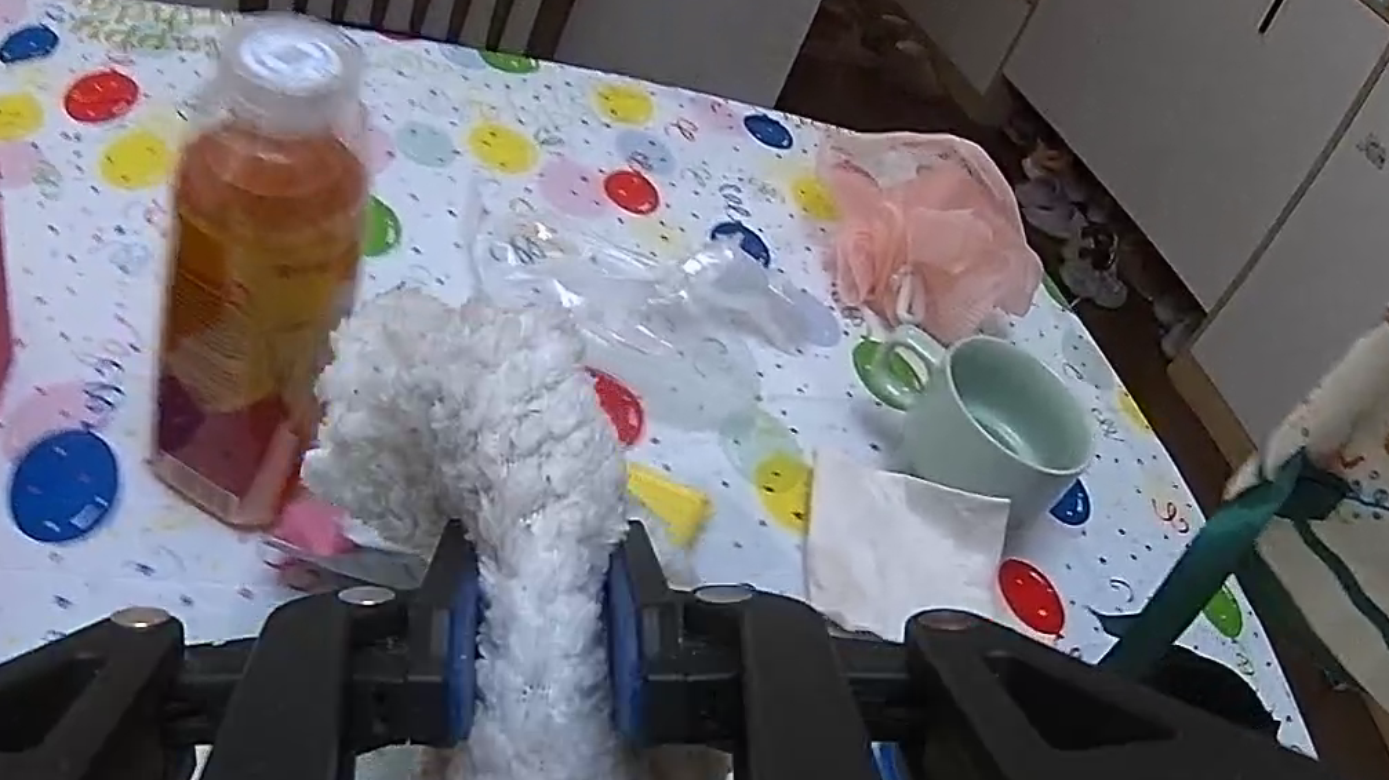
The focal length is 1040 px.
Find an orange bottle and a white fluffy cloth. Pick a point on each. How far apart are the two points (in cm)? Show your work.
Orange bottle: pixel (272, 186), depth ≈ 28.2 cm
White fluffy cloth: pixel (471, 416), depth ≈ 13.6 cm
Difference in the image plane ≈ 8.1 cm
Depth difference = 28.2 - 13.6 = 14.6 cm
Distance = √(difference in the image plane² + depth difference²) = √(8.1² + 14.6²) = 16.7 cm
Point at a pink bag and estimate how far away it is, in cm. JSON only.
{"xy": [931, 248], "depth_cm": 53.8}
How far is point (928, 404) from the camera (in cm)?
44.1
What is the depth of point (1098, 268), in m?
2.16
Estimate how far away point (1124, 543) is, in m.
0.49
